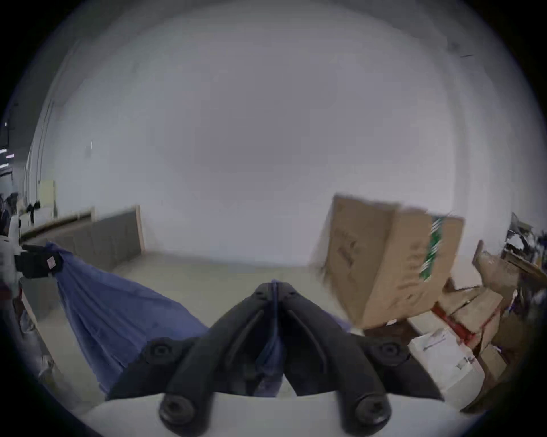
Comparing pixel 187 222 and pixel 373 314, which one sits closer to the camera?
pixel 373 314

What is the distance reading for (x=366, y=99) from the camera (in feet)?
2.735

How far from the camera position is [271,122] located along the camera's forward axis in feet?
3.032

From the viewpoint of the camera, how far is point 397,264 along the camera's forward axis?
44.8 cm

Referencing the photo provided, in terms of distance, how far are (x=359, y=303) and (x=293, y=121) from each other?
1070mm

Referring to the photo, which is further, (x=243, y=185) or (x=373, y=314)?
(x=243, y=185)

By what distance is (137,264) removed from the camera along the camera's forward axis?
2.873 ft

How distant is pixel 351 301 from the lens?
24.39 inches

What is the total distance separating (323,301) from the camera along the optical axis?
71.4 cm

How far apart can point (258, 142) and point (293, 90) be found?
0.449 m

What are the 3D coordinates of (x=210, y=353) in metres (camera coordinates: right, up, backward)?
(-0.024, -0.051, -0.045)

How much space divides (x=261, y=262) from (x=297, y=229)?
34.6cm

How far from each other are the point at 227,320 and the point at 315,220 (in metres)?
1.037

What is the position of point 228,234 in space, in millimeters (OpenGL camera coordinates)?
(-309, -106, -1091)

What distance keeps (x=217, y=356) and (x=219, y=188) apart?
3.514 feet

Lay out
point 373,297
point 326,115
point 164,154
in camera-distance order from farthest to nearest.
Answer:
1. point 164,154
2. point 326,115
3. point 373,297

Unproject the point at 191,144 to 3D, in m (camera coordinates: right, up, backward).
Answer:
(-0.568, 0.522, -0.963)

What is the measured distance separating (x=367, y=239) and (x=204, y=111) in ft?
4.068

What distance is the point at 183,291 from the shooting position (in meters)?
0.714

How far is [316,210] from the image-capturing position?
3.427 ft

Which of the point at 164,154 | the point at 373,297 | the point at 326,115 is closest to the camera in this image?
the point at 373,297

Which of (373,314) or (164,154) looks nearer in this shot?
(373,314)

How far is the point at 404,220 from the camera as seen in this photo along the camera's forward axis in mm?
415
